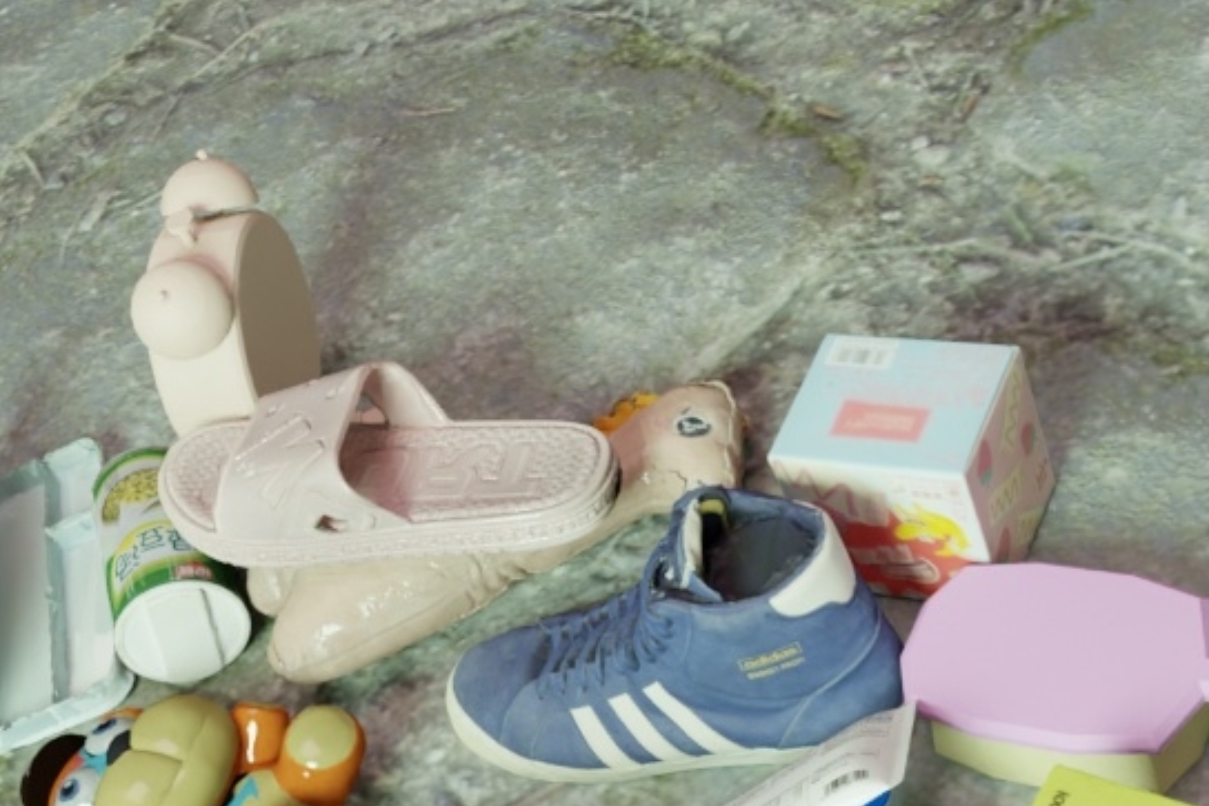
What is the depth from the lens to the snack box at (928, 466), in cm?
90.8
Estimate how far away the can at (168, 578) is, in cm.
106.3
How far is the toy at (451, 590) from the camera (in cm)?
102.2
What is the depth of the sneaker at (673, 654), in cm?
89.0
